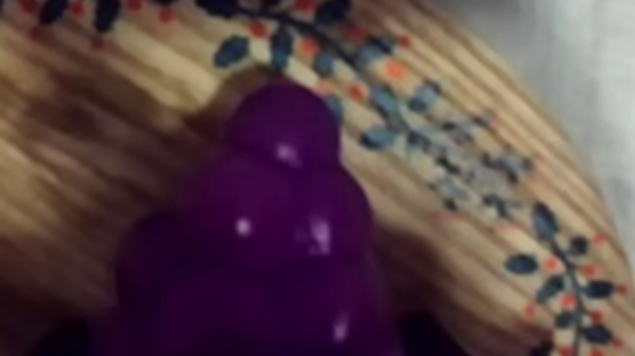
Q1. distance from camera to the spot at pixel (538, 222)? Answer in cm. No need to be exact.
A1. The depth is 14 cm.

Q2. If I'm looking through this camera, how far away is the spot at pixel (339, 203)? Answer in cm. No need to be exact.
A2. Estimated at 11 cm.

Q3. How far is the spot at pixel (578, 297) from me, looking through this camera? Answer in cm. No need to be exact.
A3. The depth is 14 cm.

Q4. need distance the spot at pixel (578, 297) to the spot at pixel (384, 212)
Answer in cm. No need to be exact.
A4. That's roughly 5 cm.

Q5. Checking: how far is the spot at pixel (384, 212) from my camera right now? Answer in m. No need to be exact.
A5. About 0.13 m.

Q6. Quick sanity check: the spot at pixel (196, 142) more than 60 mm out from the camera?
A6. Yes

